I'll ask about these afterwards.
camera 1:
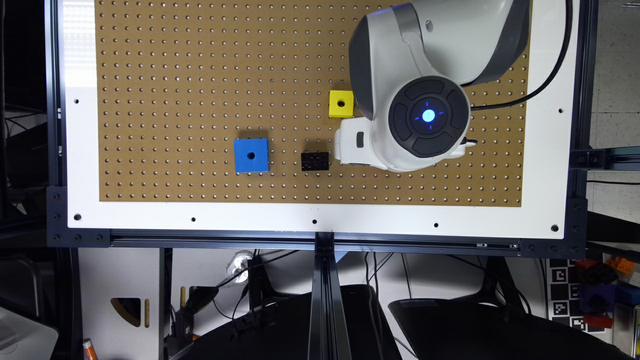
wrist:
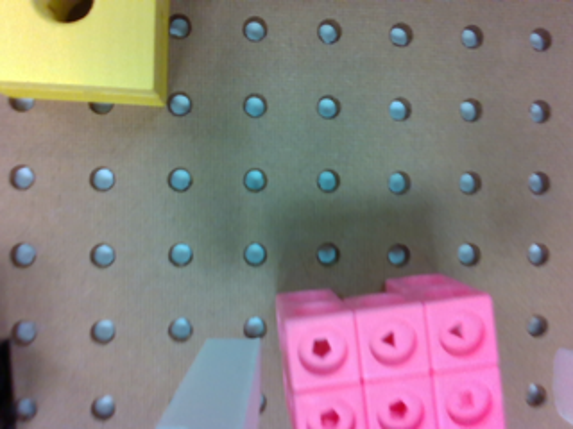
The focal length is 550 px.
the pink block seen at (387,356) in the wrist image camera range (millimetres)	154
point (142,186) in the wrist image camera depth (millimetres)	185
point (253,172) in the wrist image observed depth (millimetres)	190
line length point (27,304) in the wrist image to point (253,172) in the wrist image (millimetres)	86
